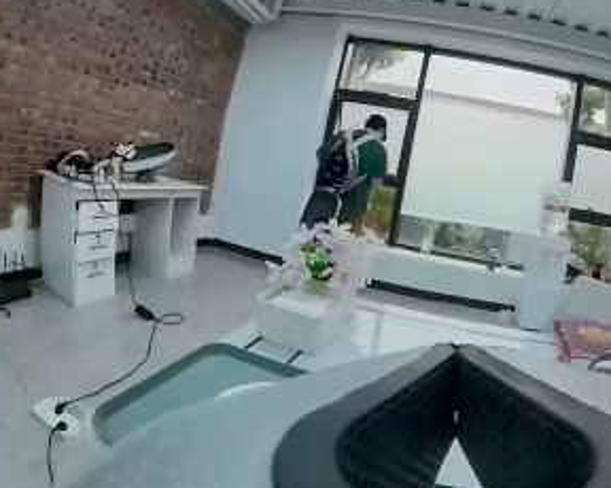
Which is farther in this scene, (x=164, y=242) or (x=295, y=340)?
(x=164, y=242)

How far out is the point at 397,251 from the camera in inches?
122.01

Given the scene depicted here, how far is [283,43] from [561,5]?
9.369 feet

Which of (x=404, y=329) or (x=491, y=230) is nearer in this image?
(x=404, y=329)

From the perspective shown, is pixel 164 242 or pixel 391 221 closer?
pixel 164 242

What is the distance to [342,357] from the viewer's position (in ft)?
1.804

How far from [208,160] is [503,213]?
313.7 cm

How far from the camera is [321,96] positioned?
123.32 inches

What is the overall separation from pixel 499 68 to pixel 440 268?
2160 mm

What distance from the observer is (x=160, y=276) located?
277.7 centimetres

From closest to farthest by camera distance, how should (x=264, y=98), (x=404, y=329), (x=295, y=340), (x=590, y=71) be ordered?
(x=295, y=340) → (x=404, y=329) → (x=590, y=71) → (x=264, y=98)

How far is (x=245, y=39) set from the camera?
340.2 centimetres

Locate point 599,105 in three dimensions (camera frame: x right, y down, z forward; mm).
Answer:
(2838, -1379, 2071)

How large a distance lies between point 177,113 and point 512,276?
348.5cm

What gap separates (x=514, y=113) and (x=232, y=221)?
320.7 cm

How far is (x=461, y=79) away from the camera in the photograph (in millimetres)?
2696

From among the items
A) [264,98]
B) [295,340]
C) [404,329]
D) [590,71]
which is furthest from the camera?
[264,98]

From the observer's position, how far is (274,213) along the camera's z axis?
11.430 ft

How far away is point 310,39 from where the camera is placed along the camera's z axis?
122.45 inches

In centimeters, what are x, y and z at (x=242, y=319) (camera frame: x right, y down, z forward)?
(-43.3, 50.7, 234.8)

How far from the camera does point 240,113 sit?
3.530 metres

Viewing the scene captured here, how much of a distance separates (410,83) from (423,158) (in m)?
0.819

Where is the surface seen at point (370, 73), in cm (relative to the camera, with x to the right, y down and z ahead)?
(58.2, -182.2, 313.5)
